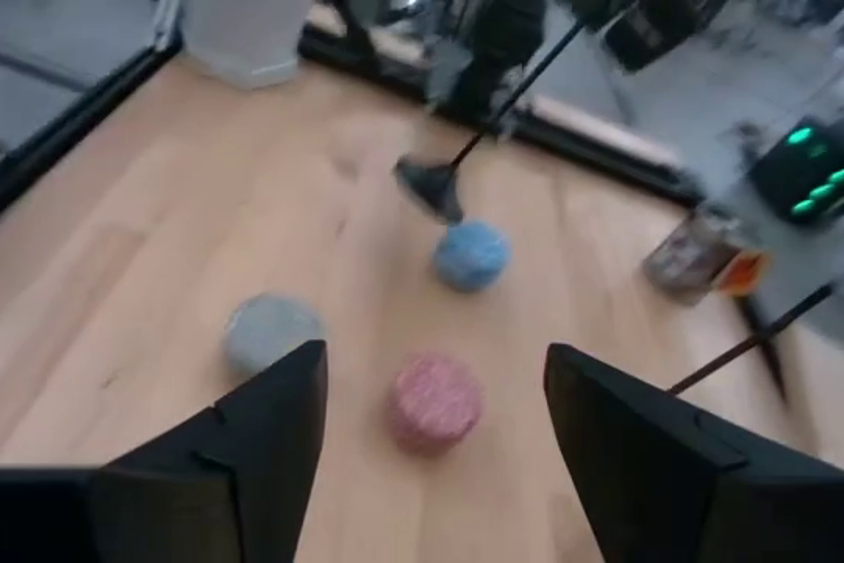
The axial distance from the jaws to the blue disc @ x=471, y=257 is 12.7 inches.
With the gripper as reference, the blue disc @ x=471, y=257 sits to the right.
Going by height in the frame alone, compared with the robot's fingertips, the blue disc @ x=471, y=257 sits higher.
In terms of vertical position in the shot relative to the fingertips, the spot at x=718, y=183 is further up.
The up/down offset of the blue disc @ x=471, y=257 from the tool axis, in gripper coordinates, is 3.2 inches down.
